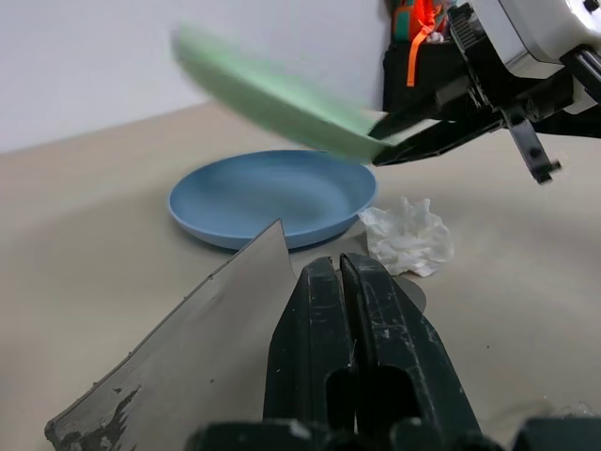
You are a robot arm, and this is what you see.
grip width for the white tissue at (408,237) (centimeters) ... 5.0
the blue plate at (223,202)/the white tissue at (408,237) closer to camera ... white tissue
